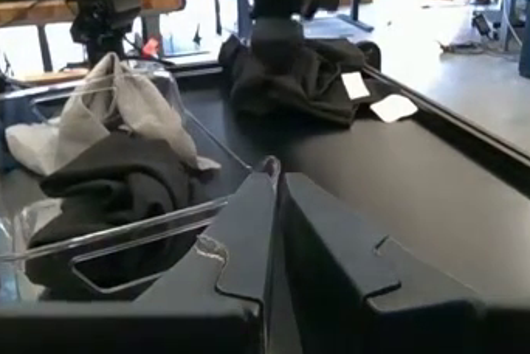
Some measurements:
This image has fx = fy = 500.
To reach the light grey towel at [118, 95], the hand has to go left.
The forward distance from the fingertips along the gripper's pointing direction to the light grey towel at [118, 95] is 12.2 in.
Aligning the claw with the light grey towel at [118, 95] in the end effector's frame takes 4.5 in left and 3.0 in down.
